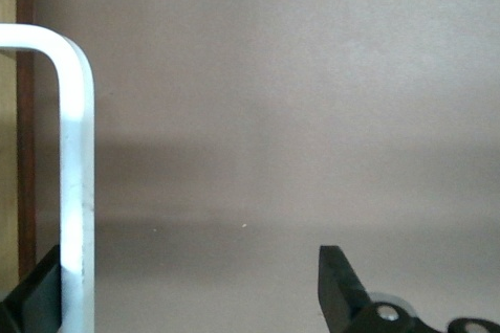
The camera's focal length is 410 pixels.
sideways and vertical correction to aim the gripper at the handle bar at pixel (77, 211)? 0.037m to the left, 0.037m up
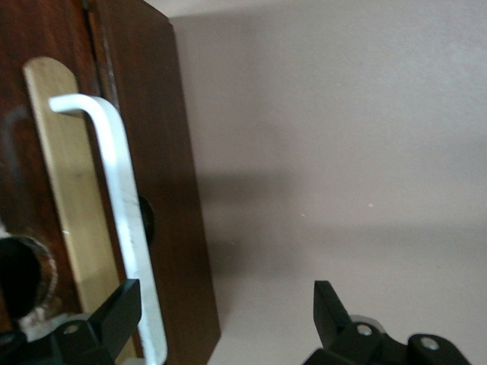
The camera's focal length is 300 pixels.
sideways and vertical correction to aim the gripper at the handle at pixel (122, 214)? 0.054m to the left, 0.048m up
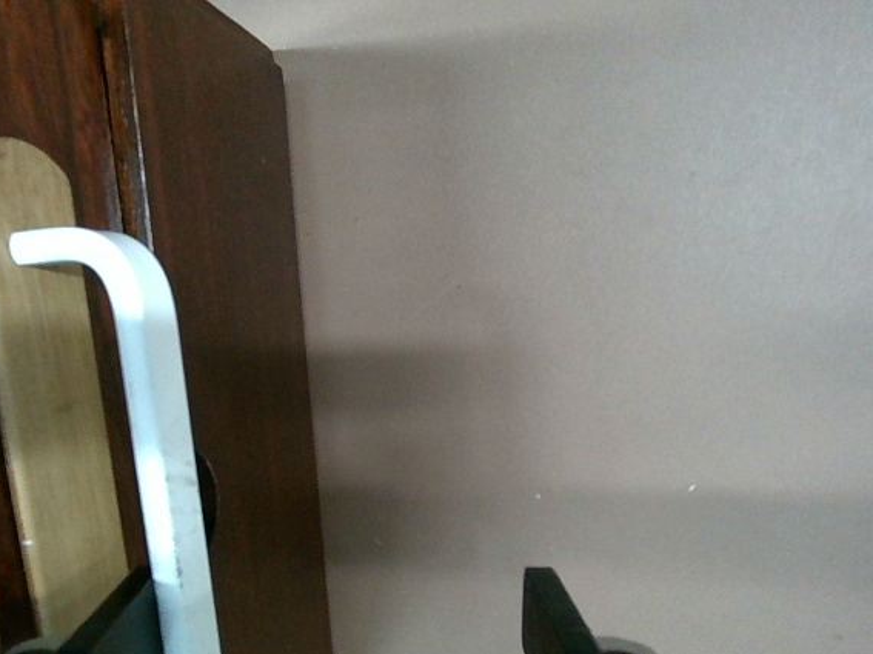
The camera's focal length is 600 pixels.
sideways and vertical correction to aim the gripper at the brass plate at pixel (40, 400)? 0.070m to the left, 0.059m up
